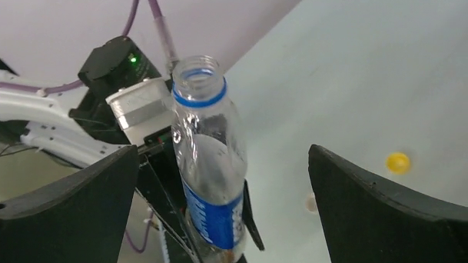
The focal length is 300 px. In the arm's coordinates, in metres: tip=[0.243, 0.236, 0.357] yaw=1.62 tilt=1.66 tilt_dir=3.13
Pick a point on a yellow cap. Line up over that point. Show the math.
Yellow cap: pixel (396, 160)
Where the gripper would land: below the picture
Error right in the picture ≈ 0.064 m
Error up in the picture ≈ 0.161 m
Picture right, in the arm's axes = (cos(yaw), sin(yaw)) = (cos(1.62), sin(1.62)) = (-0.049, 0.999)
Picture up, in the arm's axes = (-sin(yaw), cos(yaw)) = (-0.999, -0.049)
Move = error right * picture right + error up * picture up = 0.064 * (-0.049, 0.999) + 0.161 * (-0.999, -0.049) = (-0.164, 0.056) m
New position = tip + move = (0.243, 0.236) + (-0.164, 0.056) = (0.079, 0.292) m
Length of the move = sqrt((-0.164)^2 + 0.056^2) = 0.173 m
Lined up to begin with (within 0.02 m)? 0.173 >= 0.02, so no
